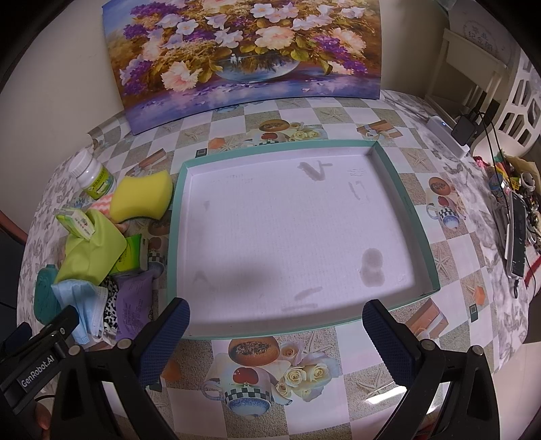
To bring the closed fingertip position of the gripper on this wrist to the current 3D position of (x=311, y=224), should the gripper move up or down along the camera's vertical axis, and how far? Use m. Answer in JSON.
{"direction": "up", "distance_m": 0.053}

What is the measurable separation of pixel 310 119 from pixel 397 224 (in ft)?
0.788

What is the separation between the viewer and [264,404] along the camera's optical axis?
16.6 centimetres

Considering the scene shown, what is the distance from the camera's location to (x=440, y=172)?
27.8 centimetres

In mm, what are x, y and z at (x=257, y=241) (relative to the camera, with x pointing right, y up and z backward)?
(-20, -3, -239)

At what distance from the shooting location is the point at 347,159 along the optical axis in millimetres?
286

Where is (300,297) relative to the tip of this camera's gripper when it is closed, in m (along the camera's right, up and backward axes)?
(0.027, -0.025, -0.082)

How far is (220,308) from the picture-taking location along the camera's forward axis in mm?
210

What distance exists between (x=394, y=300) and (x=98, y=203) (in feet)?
1.494

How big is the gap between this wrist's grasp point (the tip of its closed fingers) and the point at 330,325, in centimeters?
8.1

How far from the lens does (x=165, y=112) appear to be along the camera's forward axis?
350mm

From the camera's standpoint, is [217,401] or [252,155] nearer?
[217,401]

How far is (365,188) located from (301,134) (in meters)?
0.143

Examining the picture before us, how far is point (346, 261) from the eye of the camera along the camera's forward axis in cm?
22.3

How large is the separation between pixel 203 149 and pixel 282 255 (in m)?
0.231

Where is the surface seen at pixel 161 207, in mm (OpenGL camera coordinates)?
(-151, 41, -247)

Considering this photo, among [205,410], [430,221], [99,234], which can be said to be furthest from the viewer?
[430,221]

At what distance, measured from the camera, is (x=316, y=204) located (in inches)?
10.03

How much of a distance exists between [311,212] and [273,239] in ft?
0.194

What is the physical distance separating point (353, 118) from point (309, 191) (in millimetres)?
214

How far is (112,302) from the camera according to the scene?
0.646 ft

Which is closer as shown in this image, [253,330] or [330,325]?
[330,325]

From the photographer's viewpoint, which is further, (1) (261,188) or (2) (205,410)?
(1) (261,188)

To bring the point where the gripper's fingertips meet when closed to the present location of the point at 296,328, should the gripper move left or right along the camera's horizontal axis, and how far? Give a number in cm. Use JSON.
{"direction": "right", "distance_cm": 2.2}

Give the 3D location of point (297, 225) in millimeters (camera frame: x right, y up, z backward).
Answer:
(27, 15, -244)

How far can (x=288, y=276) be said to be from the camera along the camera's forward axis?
0.724ft

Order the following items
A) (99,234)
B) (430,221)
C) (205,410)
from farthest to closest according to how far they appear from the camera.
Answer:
(430,221) > (99,234) > (205,410)
